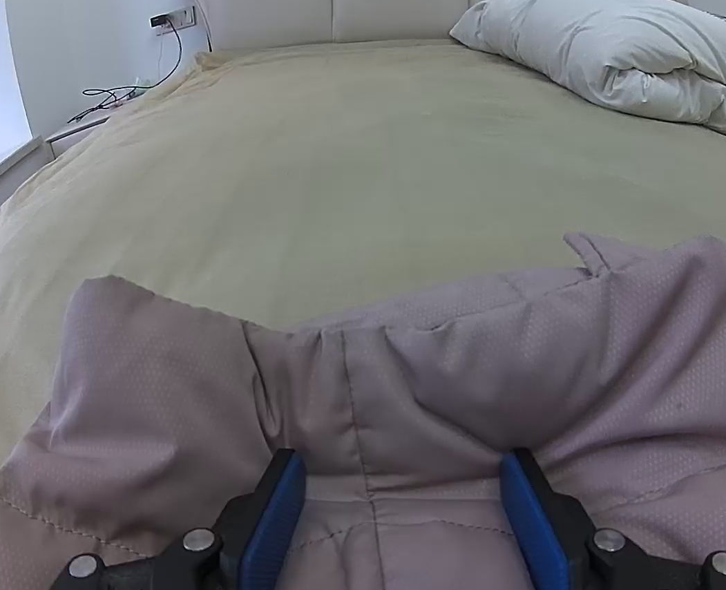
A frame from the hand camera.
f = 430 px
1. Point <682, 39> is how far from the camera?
48.1 centimeters, roughly.
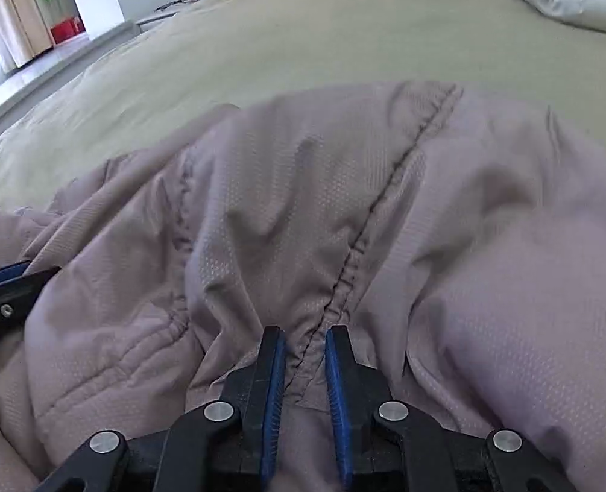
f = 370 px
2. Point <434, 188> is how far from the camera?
13.7 centimeters, roughly.
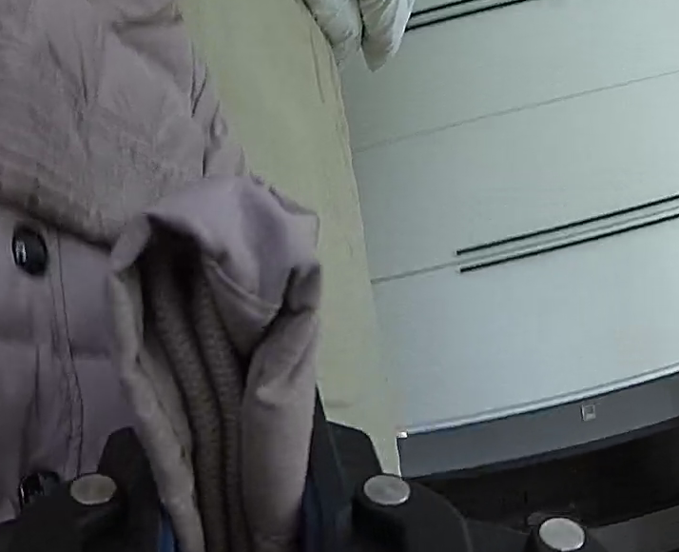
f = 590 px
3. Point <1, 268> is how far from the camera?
22.9 centimeters, roughly.
